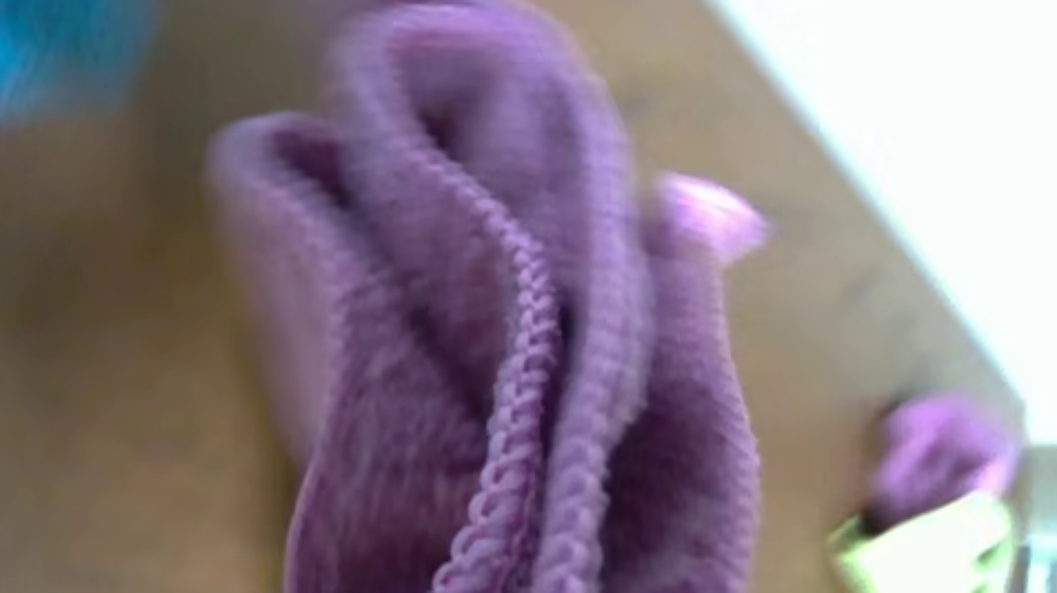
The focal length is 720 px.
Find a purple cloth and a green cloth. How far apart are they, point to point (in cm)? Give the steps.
Purple cloth: at (947, 449), depth: about 49.9 cm
Green cloth: at (927, 571), depth: about 46.1 cm
Offset across the image: about 8.3 cm
Depth offset = 49.9 - 46.1 = 3.8 cm
Straight-line distance = sqrt(offset across the image^2 + depth offset^2) = sqrt(8.3^2 + 3.8^2) = 9.1 cm
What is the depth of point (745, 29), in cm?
36.6
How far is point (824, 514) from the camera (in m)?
0.439
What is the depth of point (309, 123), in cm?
19.1
